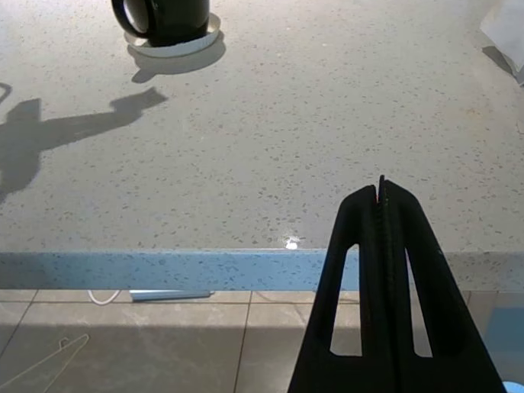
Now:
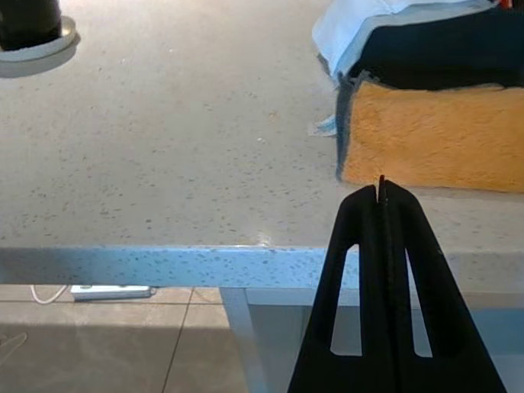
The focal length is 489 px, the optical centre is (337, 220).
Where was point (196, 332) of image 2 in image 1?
[261, 331]
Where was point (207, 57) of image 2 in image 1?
[370, 52]
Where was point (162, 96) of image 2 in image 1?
[345, 92]
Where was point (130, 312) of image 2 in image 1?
[191, 312]
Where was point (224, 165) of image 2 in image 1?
[450, 164]
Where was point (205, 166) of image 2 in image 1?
[430, 165]
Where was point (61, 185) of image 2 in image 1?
[285, 187]
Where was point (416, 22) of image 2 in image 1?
out of view
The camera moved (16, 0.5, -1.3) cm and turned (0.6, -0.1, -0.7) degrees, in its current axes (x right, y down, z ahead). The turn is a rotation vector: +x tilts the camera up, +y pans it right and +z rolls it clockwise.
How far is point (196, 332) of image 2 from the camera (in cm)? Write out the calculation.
Same point in image 1: (261, 331)
Lens distortion: small
Without the rotation = (261, 331) rotated by (-0.6, 0.1, 0.7) degrees = (260, 335)
Disparity in x = 260 - 196 = 64 px
Pixels from centre = 260 - 337 = -77 px
Depth = (focal length * move right - pixels from centre * move ahead) / disparity = (489 * 16 - (-77) * (-1.3)) / 64 = (7824 - 100.1) / 64 = 7723.9 / 64 = 120.7 cm
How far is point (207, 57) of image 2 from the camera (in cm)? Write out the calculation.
Same point in image 1: (370, 52)
Lens distortion: small
Without the rotation = (370, 52) rotated by (-0.6, 0.1, 0.7) degrees = (373, 58)
Disparity in x = 373 - 207 = 166 px
Pixels from centre = 373 - 337 = 36 px
Depth = (focal length * move right - pixels from centre * move ahead) / disparity = (489 * 16 - 36 * (-1.3)) / 166 = (7824 - (-46.8)) / 166 = 7870.8 / 166 = 47.4 cm
